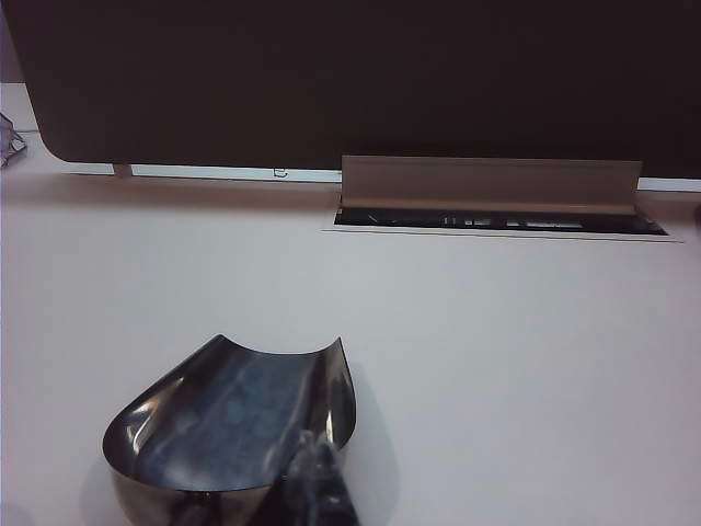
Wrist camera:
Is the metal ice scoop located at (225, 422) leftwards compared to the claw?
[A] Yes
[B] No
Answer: A
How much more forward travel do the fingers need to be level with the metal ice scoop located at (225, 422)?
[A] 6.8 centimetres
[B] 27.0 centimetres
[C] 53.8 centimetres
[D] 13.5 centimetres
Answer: D
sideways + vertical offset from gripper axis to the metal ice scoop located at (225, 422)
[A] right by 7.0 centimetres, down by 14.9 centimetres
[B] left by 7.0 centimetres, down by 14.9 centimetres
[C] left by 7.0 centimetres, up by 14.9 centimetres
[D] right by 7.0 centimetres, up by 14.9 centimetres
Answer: B
